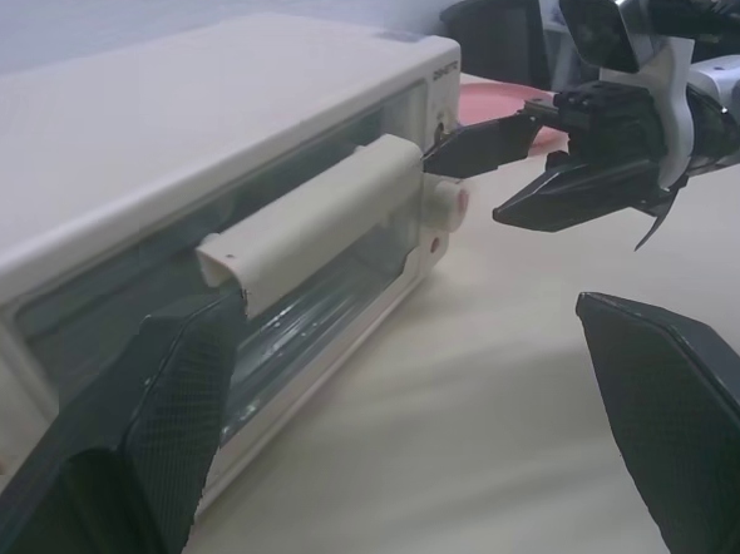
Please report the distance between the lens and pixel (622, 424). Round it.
Roughly 8 centimetres

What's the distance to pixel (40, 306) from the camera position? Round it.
Roughly 14 centimetres

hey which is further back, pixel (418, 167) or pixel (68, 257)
Pixel (418, 167)

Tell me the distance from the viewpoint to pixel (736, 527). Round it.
Roughly 6 centimetres

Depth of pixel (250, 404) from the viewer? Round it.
Roughly 26 centimetres

